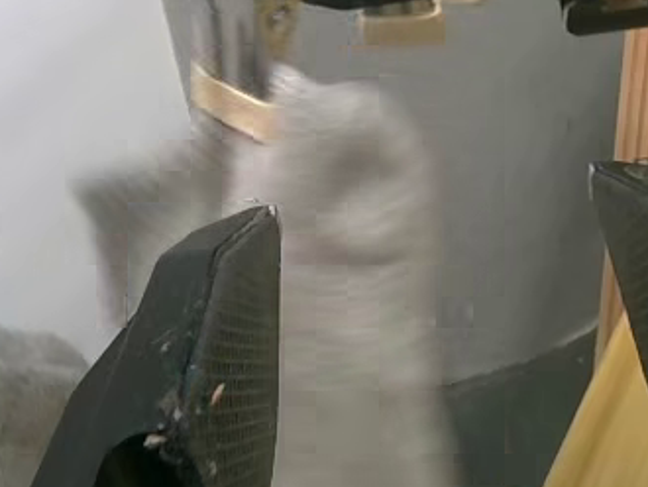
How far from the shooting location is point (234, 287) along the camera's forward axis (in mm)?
84

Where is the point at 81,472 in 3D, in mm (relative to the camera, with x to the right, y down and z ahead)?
(-19, 18, 67)

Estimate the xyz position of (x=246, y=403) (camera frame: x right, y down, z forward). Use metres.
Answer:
(-0.008, 0.016, 0.083)

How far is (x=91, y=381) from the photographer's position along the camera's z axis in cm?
7.4

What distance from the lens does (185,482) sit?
70 millimetres

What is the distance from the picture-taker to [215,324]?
0.077 m

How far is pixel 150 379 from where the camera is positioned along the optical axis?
0.072m

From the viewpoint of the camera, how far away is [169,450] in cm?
6.8

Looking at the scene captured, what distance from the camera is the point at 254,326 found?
0.296ft

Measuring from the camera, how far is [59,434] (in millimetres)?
71

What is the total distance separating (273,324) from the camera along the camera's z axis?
0.100 meters
